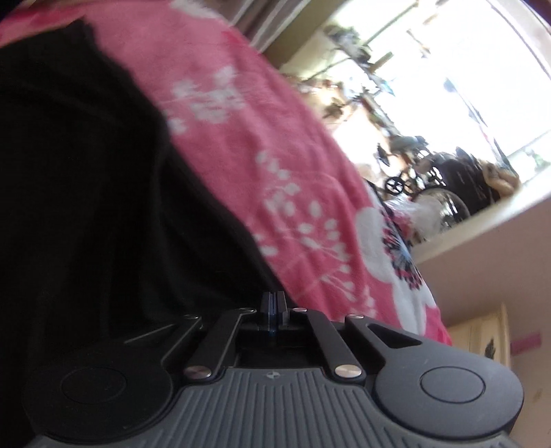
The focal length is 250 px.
I'd like to know how much farther the point at (313,280) is than the point at (119,284) from where the camera is. Roughly is fine.
Answer:
92 mm
How much farther from the camera is the point at (71,244) than the point at (323,392)? Roughly is fine.
Answer:
61 mm
How far off is the point at (113,206) from whoever took this picture? Roughly is fine.
Answer:
135 mm
Guess how far the point at (331,240) is from the lens. Roughly is fine.
Answer:
248 mm
